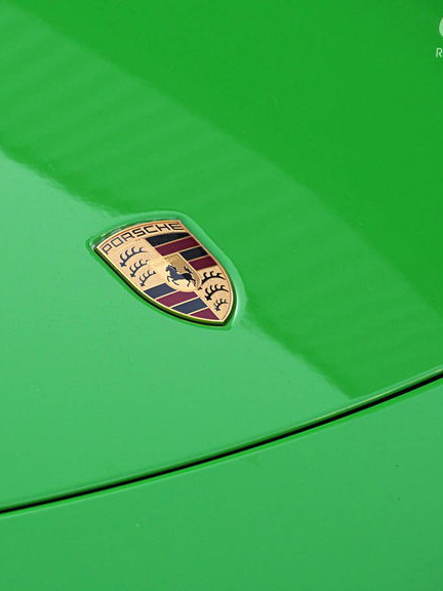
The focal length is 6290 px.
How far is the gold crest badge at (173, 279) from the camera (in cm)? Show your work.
Opposite edges: (128, 225), (224, 325)
True size ≈ 6.1 cm
Size in pixels = √((224 − 128)² + (325 − 225)²) = 139 px
Depth = focal length × true size ÷ size in pixels = 6290 × 6.1 ÷ 139 = 276.0 cm
